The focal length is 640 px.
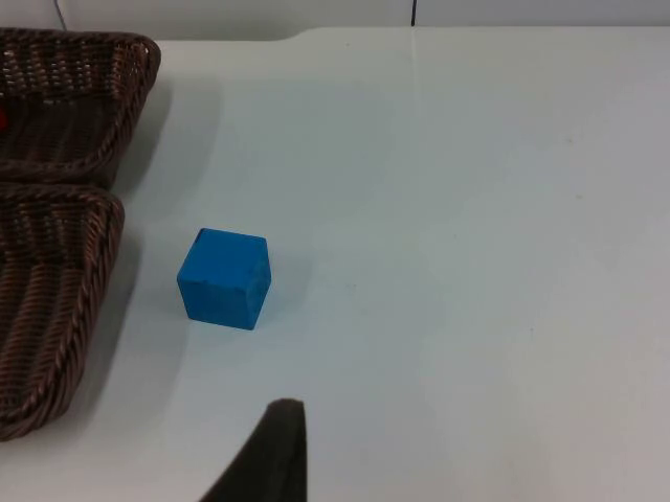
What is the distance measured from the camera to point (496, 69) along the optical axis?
676 millimetres

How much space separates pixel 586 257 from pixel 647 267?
0.148 feet

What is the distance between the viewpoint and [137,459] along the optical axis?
0.405 m

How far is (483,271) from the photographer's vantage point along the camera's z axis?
501mm

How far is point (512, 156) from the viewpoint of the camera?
58.7cm

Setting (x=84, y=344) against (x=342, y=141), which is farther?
(x=342, y=141)

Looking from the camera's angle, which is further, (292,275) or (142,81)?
(142,81)

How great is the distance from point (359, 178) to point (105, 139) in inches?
8.42

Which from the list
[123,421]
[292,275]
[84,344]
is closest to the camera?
[84,344]

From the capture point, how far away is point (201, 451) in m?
0.408

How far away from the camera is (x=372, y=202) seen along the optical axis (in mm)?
551

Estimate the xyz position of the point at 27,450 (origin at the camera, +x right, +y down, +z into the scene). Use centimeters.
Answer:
(-19.4, 11.5, 41.0)

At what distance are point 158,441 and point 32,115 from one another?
0.359 m

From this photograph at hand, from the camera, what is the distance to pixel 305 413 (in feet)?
1.393

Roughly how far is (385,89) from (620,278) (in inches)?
11.85

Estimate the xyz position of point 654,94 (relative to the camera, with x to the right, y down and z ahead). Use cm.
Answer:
(32.2, -17.5, 64.6)

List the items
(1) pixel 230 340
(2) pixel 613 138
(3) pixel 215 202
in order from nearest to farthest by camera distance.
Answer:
(1) pixel 230 340
(3) pixel 215 202
(2) pixel 613 138

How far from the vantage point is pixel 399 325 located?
1.539 feet

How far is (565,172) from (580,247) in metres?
0.090

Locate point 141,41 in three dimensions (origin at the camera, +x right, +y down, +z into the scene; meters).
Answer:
(-0.173, -0.207, 0.583)

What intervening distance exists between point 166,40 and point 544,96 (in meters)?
0.429

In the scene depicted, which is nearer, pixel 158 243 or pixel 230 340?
pixel 230 340

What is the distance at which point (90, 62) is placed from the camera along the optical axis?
598 millimetres
